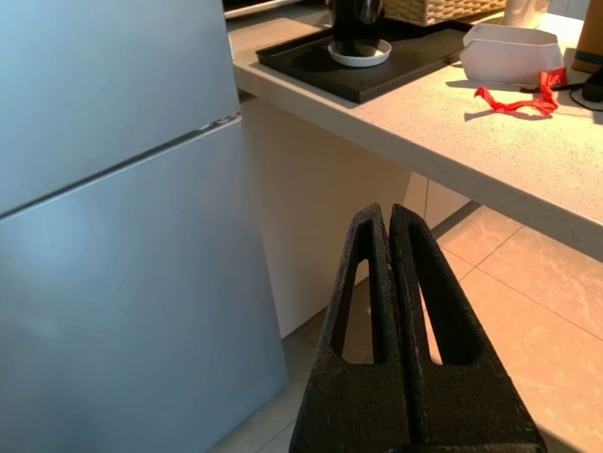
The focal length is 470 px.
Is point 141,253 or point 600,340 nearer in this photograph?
point 141,253

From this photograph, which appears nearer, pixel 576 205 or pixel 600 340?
pixel 576 205

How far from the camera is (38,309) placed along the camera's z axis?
0.719 meters

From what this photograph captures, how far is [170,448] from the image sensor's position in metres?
1.058

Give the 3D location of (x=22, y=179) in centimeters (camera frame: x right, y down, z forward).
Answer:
(-34.7, -5.9, 62.9)

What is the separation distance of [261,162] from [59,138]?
40.7 centimetres

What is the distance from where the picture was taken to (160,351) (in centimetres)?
90.6

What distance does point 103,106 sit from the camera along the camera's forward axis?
25.60 inches

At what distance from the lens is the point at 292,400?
1.247 metres

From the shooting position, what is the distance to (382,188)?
128.8 cm

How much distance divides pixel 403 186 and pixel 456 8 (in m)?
0.572

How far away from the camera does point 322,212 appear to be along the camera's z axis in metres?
1.172

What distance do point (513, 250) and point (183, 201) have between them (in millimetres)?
1234

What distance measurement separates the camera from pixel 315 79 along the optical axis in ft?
2.375

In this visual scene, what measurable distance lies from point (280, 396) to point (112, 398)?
0.496m

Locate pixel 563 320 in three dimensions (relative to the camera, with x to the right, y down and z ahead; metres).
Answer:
(0.783, 0.282, 1.334)

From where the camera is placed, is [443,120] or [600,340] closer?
[443,120]

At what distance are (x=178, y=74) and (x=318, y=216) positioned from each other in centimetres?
55.1

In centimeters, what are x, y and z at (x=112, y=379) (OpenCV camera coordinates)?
(-33.0, 27.0, 86.4)

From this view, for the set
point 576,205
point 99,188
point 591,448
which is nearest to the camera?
point 576,205

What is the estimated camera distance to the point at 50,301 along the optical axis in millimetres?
725

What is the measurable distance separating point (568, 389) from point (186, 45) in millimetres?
1202

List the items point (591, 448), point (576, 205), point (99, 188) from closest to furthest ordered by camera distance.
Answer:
point (576, 205) → point (99, 188) → point (591, 448)
